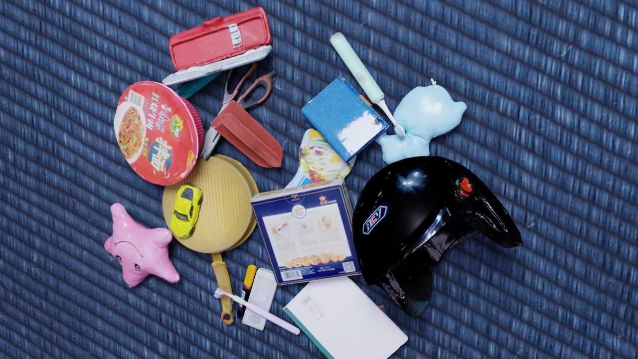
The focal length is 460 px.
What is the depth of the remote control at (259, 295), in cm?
93.7
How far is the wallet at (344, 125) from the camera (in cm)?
82.8
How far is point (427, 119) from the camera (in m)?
0.80
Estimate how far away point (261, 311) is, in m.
0.91
